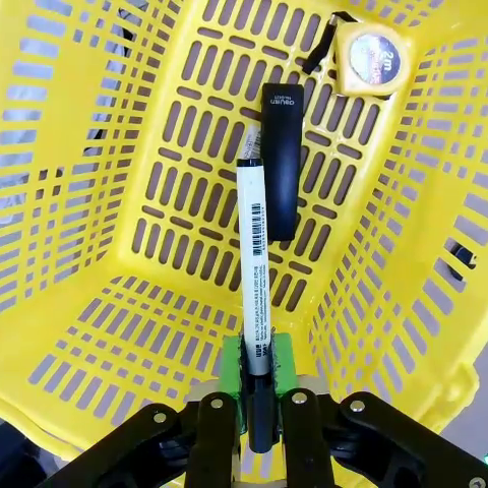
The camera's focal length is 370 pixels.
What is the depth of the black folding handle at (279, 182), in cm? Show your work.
Real span ≈ 11.0 cm
Opposite edges: (277, 241), (284, 84)
Span in pixels = √((284 - 277)² + (241 - 84)²) = 157 px
Depth = focal length × real span / span in pixels = 370 × 11.0 / 157 = 25.9 cm
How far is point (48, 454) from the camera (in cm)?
184.4
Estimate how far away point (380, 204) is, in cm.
25.2
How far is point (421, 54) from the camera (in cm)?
23.1
